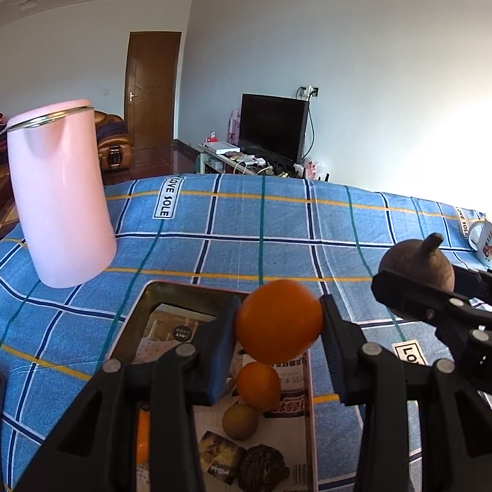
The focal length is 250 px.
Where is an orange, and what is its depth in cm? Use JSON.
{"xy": [280, 319], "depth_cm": 9.5}
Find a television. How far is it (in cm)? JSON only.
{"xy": [273, 124], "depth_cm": 170.4}
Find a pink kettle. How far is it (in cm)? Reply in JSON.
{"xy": [78, 221], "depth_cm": 22.3}
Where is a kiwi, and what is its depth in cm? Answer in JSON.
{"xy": [241, 418], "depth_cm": 14.1}
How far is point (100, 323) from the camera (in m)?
0.201
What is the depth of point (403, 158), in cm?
121.0
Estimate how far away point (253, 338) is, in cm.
9.4
